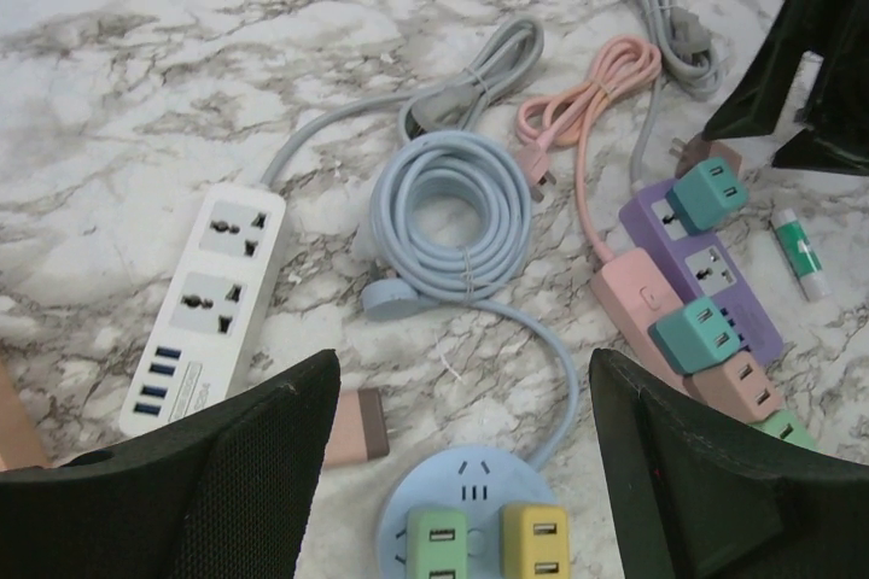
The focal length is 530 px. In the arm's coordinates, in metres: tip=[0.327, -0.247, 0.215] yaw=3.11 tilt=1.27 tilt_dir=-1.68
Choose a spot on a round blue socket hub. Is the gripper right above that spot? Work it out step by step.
Round blue socket hub: at (472, 479)
Going straight down, the gripper lands at: (401, 440)
Gap right in the picture: about 0.040 m
Gap up in the picture: about -0.024 m
Picture right, in the arm's axes = (cos(yaw), sin(yaw)) = (cos(3.11), sin(3.11)) = (-1.000, 0.032)
Picture up, in the arm's axes = (-sin(yaw), cos(yaw)) = (-0.032, -1.000)
Move = gap right * picture right + gap up * picture up = 0.040 * (-1.000, 0.032) + (-0.024) * (-0.032, -1.000) = (-0.039, 0.025) m
New position = tip + move = (0.327, -0.247) + (-0.039, 0.025) = (0.288, -0.222) m
Distance to move = sqrt((-0.039)^2 + 0.025^2) = 0.046 m
Lined up (within 0.02 m)? 0.046 >= 0.02, so no
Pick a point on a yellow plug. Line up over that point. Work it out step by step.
Yellow plug: at (536, 537)
Going straight down, the gripper lands at: (401, 440)
Gap right in the picture: about 0.063 m
Gap up in the picture: about -0.053 m
Picture right, in the arm's axes = (cos(yaw), sin(yaw)) = (cos(3.11), sin(3.11)) = (-1.000, 0.032)
Picture up, in the arm's axes = (-sin(yaw), cos(yaw)) = (-0.032, -1.000)
Move = gap right * picture right + gap up * picture up = 0.063 * (-1.000, 0.032) + (-0.053) * (-0.032, -1.000) = (-0.061, 0.055) m
New position = tip + move = (0.327, -0.247) + (-0.061, 0.055) = (0.266, -0.192) m
Distance to move = sqrt((-0.061)^2 + 0.055^2) = 0.082 m
Lined up to begin with (within 0.02 m)? 0.082 >= 0.02, so no
